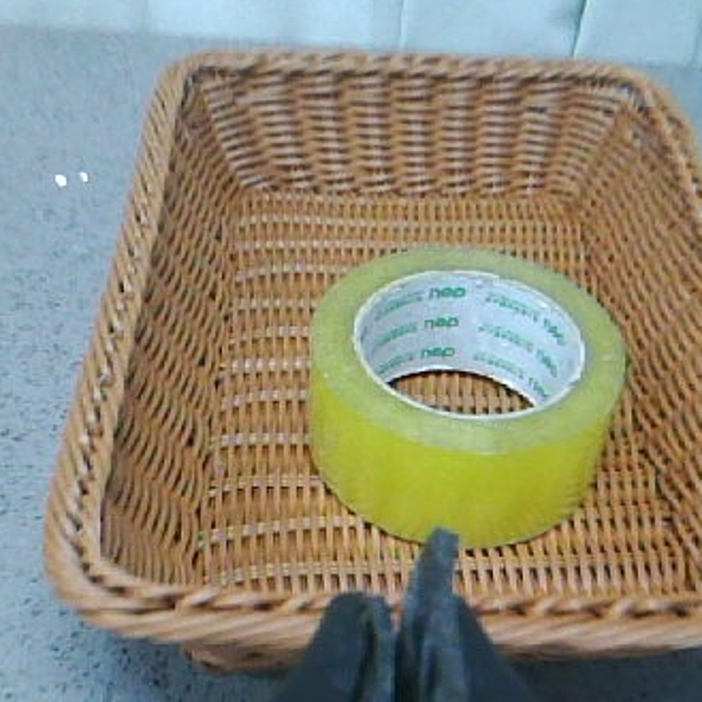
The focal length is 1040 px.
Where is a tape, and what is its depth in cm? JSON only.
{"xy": [419, 468], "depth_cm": 33.2}
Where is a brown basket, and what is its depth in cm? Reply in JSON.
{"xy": [291, 169], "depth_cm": 52.3}
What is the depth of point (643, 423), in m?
0.416
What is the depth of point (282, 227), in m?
0.500
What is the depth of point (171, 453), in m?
0.361
